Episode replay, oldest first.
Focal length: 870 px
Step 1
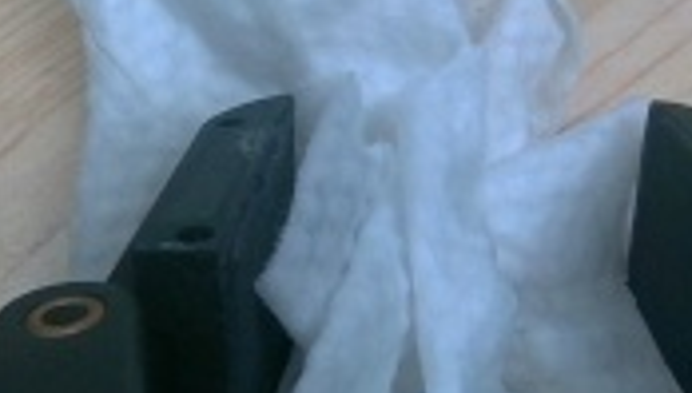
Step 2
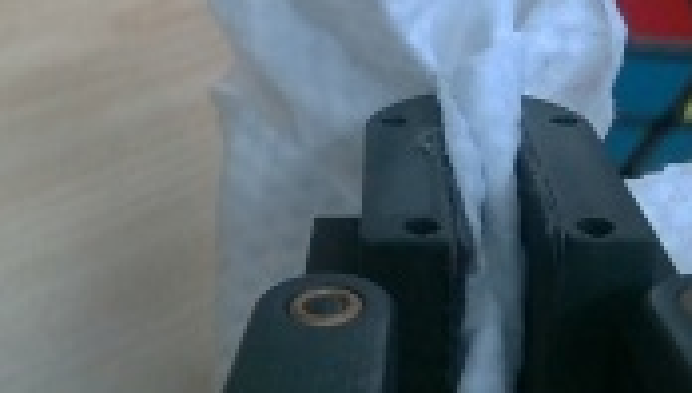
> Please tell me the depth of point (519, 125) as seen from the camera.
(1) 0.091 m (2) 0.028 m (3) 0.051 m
1
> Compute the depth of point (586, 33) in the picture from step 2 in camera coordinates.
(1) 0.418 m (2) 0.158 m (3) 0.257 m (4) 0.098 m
4
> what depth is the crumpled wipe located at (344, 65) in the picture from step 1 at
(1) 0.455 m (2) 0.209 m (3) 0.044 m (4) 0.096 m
4
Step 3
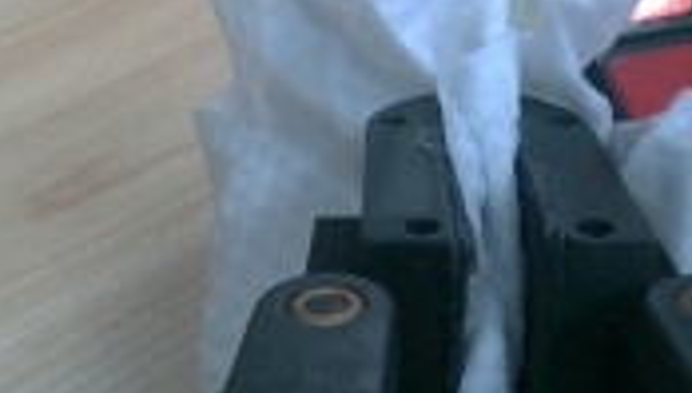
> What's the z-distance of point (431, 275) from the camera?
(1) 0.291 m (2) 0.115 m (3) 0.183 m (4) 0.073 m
4
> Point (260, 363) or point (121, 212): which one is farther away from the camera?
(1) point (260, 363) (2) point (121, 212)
2
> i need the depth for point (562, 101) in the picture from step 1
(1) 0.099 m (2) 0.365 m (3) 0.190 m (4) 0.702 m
1
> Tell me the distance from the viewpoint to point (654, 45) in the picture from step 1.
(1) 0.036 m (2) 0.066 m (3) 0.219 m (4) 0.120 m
4
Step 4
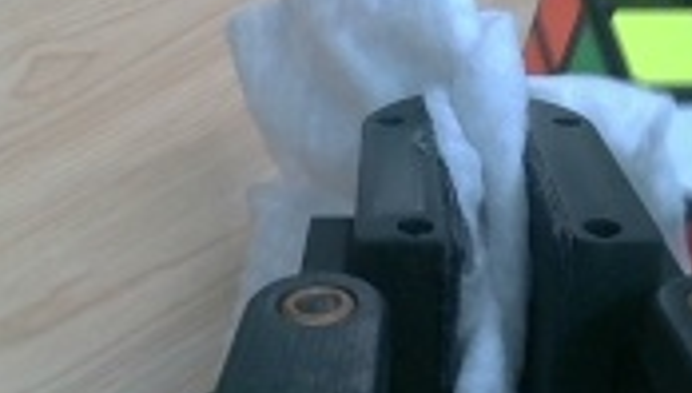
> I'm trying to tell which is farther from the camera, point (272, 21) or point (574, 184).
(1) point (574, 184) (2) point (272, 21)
2
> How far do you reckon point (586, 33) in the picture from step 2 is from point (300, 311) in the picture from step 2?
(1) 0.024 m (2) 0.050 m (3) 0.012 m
2
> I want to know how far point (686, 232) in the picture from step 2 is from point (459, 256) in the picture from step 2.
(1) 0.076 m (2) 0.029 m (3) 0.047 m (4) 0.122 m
2
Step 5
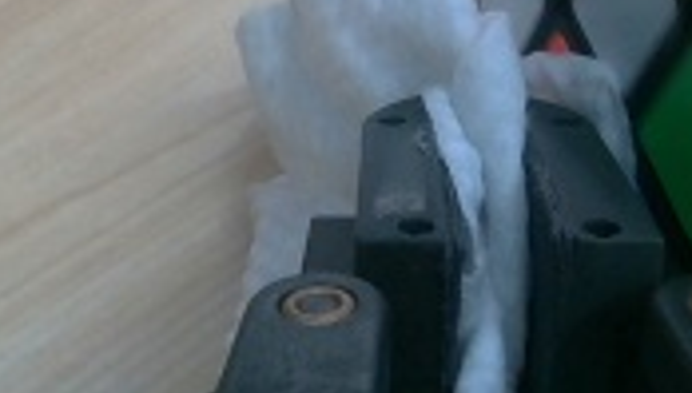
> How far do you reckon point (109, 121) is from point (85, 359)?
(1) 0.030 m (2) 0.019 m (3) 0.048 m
3
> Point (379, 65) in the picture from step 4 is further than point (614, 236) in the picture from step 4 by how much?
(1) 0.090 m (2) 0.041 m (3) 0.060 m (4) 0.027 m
4
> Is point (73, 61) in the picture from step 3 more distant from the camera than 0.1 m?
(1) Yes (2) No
1
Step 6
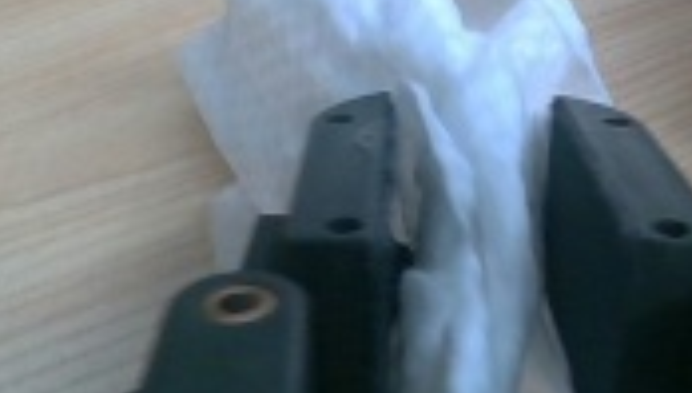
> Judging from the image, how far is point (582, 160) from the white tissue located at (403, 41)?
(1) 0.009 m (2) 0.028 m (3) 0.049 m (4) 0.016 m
2
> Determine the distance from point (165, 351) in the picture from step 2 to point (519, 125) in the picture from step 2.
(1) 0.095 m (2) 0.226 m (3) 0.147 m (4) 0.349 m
1
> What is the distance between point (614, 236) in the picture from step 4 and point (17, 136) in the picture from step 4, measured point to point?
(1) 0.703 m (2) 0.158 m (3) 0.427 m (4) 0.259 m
2
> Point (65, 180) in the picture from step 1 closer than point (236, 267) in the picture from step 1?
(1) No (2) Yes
1
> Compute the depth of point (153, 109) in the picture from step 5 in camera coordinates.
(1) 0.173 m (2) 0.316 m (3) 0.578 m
1
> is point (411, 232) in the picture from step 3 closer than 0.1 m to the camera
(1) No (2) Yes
2
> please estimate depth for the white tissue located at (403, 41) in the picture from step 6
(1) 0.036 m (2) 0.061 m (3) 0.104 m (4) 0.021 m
3
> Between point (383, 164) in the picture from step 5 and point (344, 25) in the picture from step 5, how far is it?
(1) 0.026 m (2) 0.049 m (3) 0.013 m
1
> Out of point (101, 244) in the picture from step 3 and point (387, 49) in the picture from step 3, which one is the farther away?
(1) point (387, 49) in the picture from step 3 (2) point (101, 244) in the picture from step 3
2
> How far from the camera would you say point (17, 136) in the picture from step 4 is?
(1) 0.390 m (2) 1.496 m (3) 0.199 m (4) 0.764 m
3
